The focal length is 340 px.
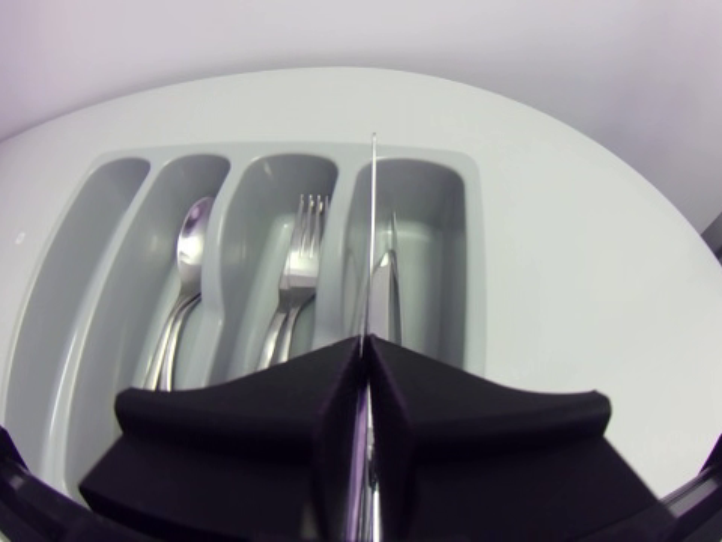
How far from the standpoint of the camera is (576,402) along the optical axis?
0.039 meters

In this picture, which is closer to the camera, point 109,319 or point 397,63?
point 109,319

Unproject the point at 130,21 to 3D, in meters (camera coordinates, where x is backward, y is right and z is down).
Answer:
(-0.284, -0.313, -0.326)

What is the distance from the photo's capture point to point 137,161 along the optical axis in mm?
202

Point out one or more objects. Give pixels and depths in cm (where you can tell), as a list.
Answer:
- knife (370, 226)
- spoon (187, 247): 19.8 cm
- fork (301, 247): 20.2 cm

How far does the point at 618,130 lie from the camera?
0.347 m

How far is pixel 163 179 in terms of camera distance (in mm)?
191

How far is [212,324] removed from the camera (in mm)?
170

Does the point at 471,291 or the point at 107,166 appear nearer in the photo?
the point at 471,291

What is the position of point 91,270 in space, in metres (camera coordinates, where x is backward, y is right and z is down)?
(-0.210, -0.215, 0.003)

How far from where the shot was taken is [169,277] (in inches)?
8.26

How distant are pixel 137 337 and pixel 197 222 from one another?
0.281 ft

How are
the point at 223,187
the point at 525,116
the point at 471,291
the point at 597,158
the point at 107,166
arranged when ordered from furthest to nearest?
1. the point at 525,116
2. the point at 597,158
3. the point at 107,166
4. the point at 223,187
5. the point at 471,291

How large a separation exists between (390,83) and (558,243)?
23.1cm

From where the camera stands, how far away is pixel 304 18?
0.303m

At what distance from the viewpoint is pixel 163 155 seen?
19.3 centimetres

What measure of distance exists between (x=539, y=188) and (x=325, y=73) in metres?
0.257

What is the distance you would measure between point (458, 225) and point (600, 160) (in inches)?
8.21
